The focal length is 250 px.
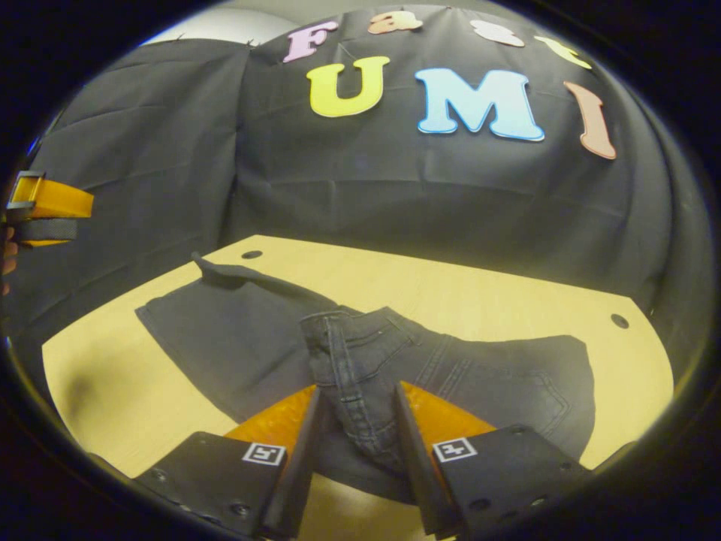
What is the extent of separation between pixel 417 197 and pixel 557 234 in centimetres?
39.4

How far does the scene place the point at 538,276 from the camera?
513 mm

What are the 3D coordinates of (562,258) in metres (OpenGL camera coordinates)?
(0.534, 0.040, -0.467)

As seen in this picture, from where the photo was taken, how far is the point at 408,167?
1.857 feet

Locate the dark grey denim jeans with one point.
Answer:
[355,361]

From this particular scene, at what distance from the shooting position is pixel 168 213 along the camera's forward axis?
714 mm

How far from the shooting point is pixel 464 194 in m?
0.528

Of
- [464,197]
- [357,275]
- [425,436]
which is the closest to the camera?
[425,436]

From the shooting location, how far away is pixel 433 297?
351mm

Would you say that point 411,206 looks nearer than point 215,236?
Yes

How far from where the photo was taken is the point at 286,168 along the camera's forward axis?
730 millimetres

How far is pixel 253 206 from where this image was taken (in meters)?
0.855

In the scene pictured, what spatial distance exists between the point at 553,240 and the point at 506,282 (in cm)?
25.3

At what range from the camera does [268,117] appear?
0.688m

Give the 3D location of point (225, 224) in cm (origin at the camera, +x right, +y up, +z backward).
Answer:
(-61.5, 24.5, -95.9)

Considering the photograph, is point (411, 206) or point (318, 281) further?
point (411, 206)

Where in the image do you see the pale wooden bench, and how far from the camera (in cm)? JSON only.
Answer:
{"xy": [475, 293], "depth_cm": 36.1}

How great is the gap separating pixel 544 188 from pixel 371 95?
0.559 metres

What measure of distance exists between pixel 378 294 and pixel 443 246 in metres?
0.325
